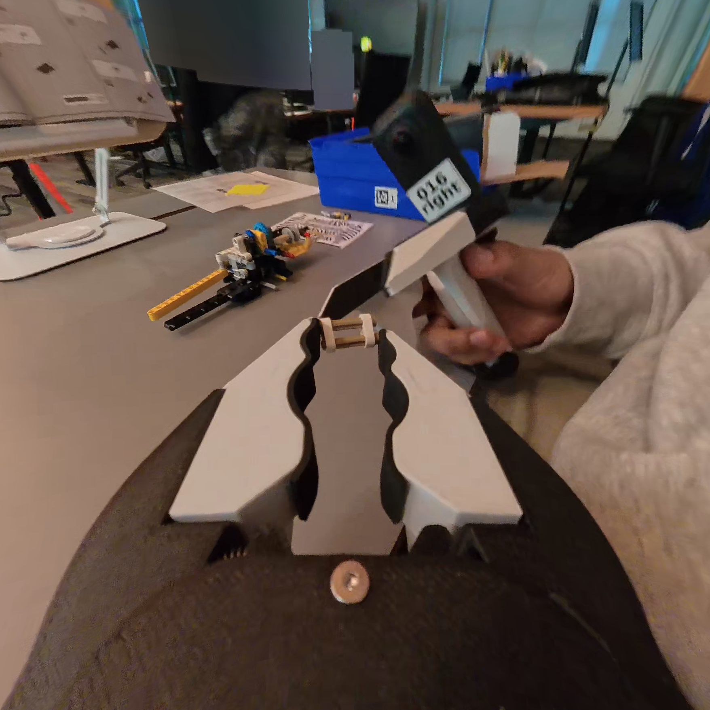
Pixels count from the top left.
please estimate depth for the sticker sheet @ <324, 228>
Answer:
Depth: 518 mm.
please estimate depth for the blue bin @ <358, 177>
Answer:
Depth: 543 mm.
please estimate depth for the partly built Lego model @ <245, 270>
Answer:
Depth: 351 mm.
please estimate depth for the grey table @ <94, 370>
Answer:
Depth: 268 mm.
